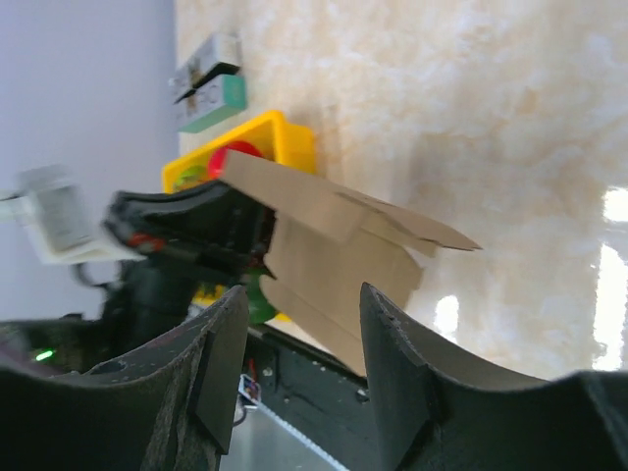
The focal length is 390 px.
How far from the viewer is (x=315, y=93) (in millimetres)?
472

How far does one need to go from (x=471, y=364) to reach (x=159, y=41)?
91.1 cm

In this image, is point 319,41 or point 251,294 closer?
point 251,294

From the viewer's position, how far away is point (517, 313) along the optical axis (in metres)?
0.312

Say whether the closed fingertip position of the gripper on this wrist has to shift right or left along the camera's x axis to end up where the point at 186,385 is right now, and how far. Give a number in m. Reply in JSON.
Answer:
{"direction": "left", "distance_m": 0.021}

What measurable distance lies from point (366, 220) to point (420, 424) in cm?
13.7

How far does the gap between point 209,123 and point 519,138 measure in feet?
1.659

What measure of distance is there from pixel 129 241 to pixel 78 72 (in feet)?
2.128

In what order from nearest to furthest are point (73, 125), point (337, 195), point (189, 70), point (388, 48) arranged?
point (337, 195), point (388, 48), point (189, 70), point (73, 125)

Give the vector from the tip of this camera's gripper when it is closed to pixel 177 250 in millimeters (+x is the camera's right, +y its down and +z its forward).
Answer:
(-89, -12, 110)

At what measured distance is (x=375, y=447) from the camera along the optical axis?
435 millimetres

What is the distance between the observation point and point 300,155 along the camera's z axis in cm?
46.3

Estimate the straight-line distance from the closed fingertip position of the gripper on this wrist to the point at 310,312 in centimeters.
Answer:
19.0

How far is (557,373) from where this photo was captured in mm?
293

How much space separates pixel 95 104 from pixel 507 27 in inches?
28.40

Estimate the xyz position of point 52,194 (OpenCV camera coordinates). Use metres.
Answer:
(-0.145, -0.024, 0.211)

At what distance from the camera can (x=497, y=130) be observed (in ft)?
1.027

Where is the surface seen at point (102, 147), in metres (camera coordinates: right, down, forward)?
(-0.413, -0.178, 0.745)

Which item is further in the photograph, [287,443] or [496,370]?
[287,443]

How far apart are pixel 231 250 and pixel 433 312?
0.670 feet

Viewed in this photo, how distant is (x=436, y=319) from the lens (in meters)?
0.370

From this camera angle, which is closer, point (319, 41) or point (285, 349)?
point (319, 41)

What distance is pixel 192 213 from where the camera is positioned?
274 mm

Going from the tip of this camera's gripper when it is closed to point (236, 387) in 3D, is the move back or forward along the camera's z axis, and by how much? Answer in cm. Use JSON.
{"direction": "back", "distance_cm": 2.4}

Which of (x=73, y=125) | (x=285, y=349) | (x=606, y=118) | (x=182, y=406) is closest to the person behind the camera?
(x=182, y=406)

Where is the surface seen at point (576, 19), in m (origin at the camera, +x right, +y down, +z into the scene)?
(0.184, -0.154, 0.266)

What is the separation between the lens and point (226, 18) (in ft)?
2.025
